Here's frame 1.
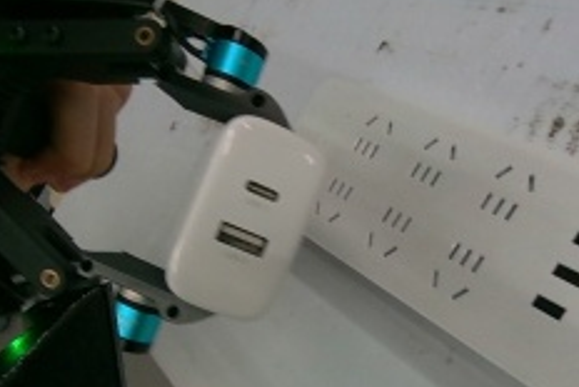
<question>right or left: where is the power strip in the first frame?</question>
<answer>right</answer>
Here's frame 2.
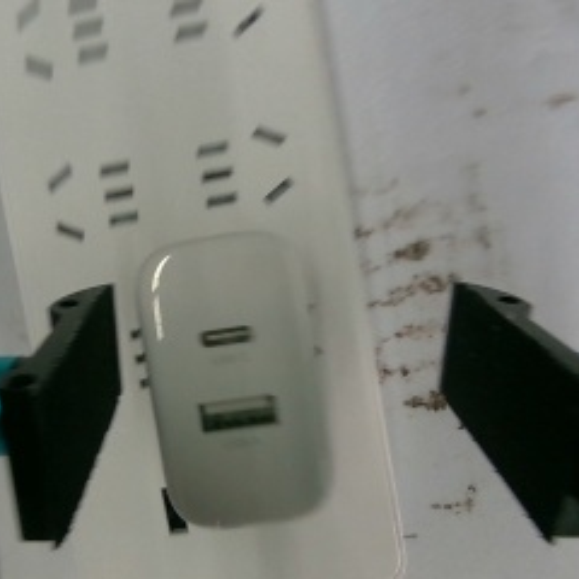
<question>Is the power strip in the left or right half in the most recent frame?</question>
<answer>left</answer>
